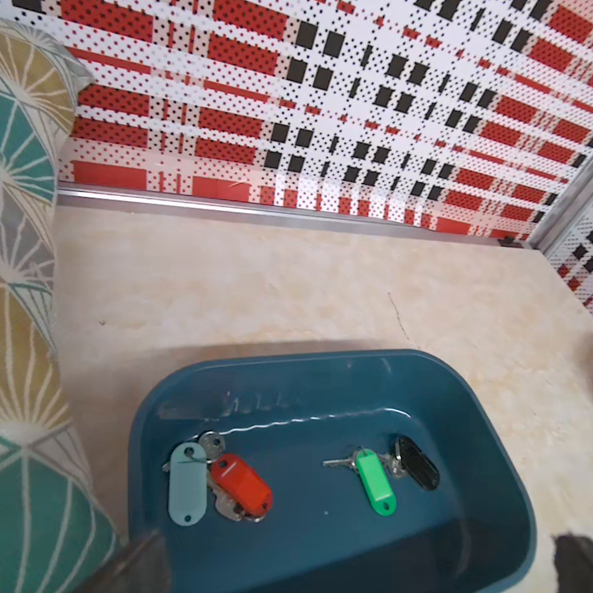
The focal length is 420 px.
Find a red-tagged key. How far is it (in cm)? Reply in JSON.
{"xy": [233, 473], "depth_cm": 28.5}
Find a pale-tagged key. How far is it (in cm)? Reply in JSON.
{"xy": [186, 462], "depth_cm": 27.8}
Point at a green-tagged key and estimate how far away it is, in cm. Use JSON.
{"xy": [365, 462], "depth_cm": 33.0}
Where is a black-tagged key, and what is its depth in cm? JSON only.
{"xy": [415, 462], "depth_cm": 35.0}
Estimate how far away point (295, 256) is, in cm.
47.1
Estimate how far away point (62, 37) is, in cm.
35.7
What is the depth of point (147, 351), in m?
0.327
